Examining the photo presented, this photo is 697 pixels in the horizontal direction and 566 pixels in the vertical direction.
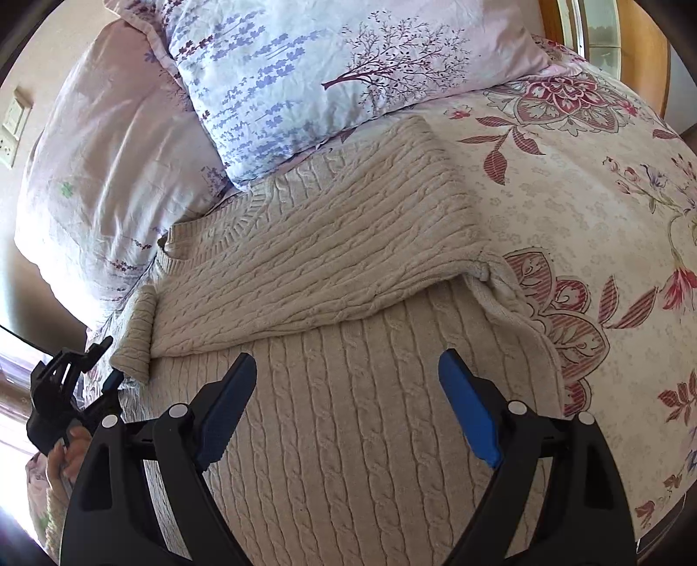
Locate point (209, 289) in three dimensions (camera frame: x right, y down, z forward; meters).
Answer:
(-0.135, 0.007, 0.239)

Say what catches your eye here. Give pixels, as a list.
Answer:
- cream cable-knit sweater (348,392)
- floral bedspread (587,183)

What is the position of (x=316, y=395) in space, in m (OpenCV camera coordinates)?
(-0.018, 0.068, 0.150)

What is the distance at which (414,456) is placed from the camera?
0.373 feet

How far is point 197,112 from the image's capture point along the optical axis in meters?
0.224

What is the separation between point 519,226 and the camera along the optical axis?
14.1 centimetres

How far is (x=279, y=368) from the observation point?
17.1 cm

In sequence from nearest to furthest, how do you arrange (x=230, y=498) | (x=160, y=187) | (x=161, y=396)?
(x=230, y=498) → (x=161, y=396) → (x=160, y=187)

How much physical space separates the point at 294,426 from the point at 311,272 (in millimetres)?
103

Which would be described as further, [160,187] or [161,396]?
[160,187]

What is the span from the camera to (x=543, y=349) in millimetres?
99

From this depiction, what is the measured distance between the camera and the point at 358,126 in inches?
10.13

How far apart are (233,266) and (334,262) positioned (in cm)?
11.3

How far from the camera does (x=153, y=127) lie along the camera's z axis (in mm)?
215

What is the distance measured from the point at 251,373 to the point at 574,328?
0.162m

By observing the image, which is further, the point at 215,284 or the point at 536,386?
the point at 215,284

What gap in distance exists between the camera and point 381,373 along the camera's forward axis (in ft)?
0.458

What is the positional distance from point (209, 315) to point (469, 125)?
11.62 inches
